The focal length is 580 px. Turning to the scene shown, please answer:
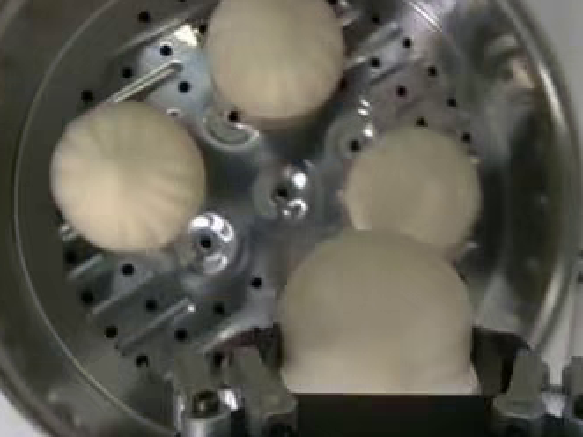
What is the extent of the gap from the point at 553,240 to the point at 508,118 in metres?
0.073

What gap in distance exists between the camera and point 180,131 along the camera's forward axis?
30.3 centimetres

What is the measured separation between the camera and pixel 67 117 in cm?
32.9

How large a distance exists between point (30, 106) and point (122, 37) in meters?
0.061

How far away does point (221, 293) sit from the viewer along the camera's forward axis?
33.1 cm

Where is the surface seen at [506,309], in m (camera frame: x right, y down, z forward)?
(0.113, 0.048, 0.294)

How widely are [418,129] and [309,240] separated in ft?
0.291

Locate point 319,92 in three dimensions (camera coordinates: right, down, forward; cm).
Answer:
(1.6, -6.8, 30.9)

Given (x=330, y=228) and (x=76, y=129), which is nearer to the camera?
(x=76, y=129)

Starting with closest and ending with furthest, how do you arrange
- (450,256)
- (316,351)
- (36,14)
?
(316,351) → (36,14) → (450,256)

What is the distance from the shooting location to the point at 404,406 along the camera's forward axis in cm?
15.9

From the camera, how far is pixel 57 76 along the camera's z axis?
32.5cm

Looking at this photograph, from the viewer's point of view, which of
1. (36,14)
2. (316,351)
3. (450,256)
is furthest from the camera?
(450,256)

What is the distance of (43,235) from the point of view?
32.3 centimetres

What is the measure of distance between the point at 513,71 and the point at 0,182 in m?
0.267

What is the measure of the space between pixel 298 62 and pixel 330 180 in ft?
0.240

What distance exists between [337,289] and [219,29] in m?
0.161

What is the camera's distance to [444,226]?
300mm

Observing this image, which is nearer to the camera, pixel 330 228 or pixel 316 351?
pixel 316 351

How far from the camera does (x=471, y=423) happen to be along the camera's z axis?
15.2cm

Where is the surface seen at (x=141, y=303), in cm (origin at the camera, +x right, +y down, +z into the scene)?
(-8.1, 4.7, 32.7)

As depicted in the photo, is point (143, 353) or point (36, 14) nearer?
point (36, 14)

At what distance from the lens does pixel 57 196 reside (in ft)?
0.965
